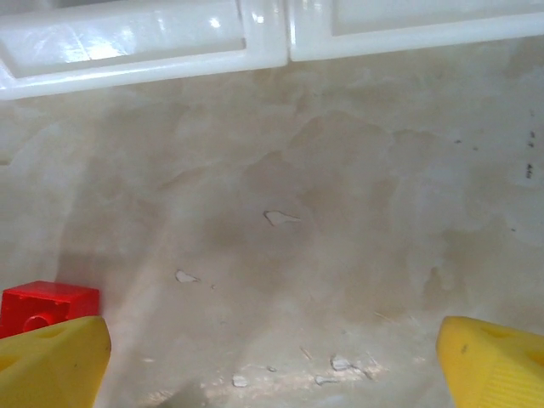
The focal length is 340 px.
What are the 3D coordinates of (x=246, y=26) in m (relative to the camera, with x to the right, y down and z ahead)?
(-0.009, -0.063, 0.115)

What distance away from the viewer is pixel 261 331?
156 millimetres

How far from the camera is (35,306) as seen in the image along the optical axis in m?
0.140

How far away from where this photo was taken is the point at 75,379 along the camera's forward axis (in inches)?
3.10

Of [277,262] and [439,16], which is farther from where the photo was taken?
[277,262]

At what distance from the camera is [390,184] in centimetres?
15.2

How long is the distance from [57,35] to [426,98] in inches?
5.96

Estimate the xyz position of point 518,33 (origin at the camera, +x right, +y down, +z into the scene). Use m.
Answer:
(0.090, -0.064, 0.121)

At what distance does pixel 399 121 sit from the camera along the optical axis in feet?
0.499

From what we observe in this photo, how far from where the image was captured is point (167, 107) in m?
0.159

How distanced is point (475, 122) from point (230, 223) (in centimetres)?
12.1

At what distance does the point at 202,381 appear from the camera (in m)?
0.157

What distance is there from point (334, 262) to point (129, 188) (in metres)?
0.103

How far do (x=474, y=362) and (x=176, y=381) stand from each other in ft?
0.430

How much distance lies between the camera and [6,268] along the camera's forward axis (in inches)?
6.46

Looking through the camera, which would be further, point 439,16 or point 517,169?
point 517,169

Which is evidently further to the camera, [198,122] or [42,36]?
[198,122]
